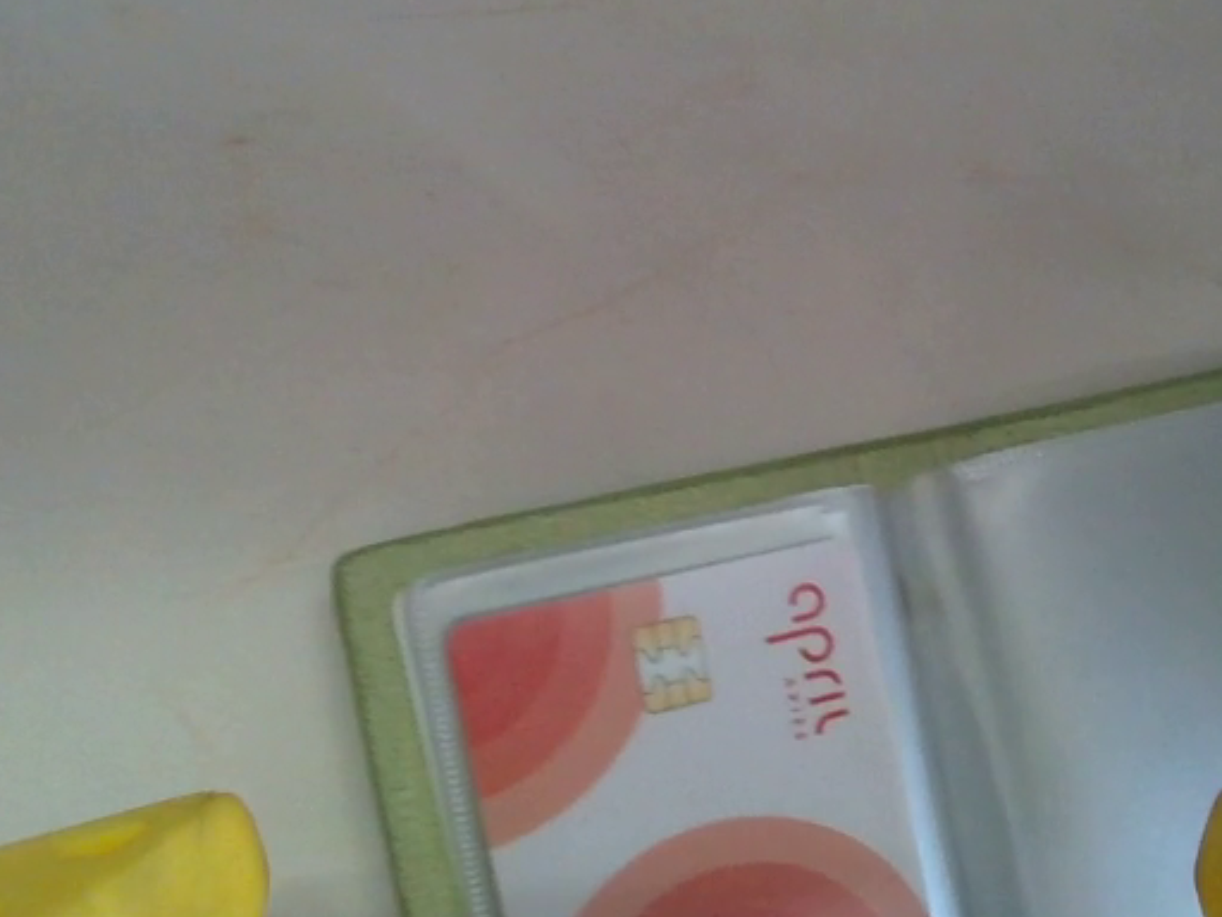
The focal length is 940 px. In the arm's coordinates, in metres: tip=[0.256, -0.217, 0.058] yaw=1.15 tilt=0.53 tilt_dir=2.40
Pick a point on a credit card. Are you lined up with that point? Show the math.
Credit card: pixel (690, 877)
Where the gripper would land: (675, 750)
Gap right in the picture ~ 0.002 m
Gap up in the picture ~ -0.018 m
Picture right, in the arm's axes = (cos(yaw), sin(yaw)) = (cos(1.15), sin(1.15)) = (0.408, 0.913)
Picture up, in the arm's axes = (-sin(yaw), cos(yaw)) = (-0.913, 0.408)
Move = gap right * picture right + gap up * picture up = 0.002 * (0.408, 0.913) + (-0.018) * (-0.913, 0.408) = (0.017, -0.006) m
Goal = tip + move = (0.256, -0.217) + (0.017, -0.006) = (0.273, -0.223) m
Length of the move = sqrt(0.017**2 + (-0.006)**2) = 0.018 m
Lined up (within 0.02 m)? 0.018 < 0.02, so yes
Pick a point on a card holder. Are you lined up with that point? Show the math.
Card holder: pixel (1153, 638)
Where the gripper would land: (675, 750)
Gap right in the picture ~ 0.075 m
Gap up in the picture ~ 0.014 m
Picture right, in the arm's axes = (cos(yaw), sin(yaw)) = (cos(1.15), sin(1.15)) = (0.408, 0.913)
Picture up, in the arm's axes = (-sin(yaw), cos(yaw)) = (-0.913, 0.408)
Move = gap right * picture right + gap up * picture up = 0.075 * (0.408, 0.913) + 0.014 * (-0.913, 0.408) = (0.018, 0.074) m
Goal = tip + move = (0.256, -0.217) + (0.018, 0.074) = (0.274, -0.143) m
Length of the move = sqrt(0.018**2 + 0.074**2) = 0.076 m
Lined up (within 0.02 m)? 0.076 >= 0.02, so no
